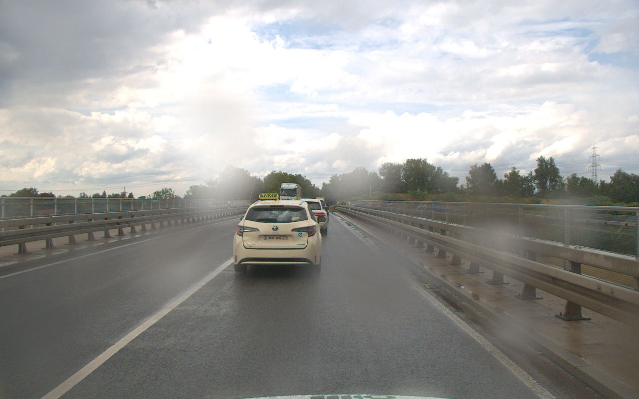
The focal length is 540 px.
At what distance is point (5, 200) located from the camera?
17.9 m

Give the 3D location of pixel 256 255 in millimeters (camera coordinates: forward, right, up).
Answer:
(9873, -1255, -1047)

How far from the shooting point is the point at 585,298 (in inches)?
223

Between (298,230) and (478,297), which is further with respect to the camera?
(298,230)

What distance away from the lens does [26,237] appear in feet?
41.4

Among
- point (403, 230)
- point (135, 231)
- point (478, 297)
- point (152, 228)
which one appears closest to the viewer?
point (478, 297)

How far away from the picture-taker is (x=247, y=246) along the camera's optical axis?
9.89 m

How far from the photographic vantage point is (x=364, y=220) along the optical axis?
109ft

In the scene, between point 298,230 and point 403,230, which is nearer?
point 298,230

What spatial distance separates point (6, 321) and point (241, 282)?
13.2ft

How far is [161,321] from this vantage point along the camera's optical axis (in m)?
6.66

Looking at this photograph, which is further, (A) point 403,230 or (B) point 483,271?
(A) point 403,230

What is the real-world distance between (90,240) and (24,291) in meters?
8.88

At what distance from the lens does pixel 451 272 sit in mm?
10552

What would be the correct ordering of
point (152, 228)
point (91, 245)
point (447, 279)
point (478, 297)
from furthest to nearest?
1. point (152, 228)
2. point (91, 245)
3. point (447, 279)
4. point (478, 297)

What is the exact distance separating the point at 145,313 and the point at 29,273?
5.10m

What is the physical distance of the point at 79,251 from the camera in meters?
14.2

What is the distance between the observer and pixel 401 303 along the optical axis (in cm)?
774

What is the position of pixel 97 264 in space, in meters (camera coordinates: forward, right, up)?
(12.04, -5.10, -1.45)

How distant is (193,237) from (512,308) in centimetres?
1511

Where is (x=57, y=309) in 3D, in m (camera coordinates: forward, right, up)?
(7.21, -3.59, -1.44)

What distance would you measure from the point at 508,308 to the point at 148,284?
19.5 feet

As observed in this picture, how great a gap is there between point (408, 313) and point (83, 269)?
24.2 ft
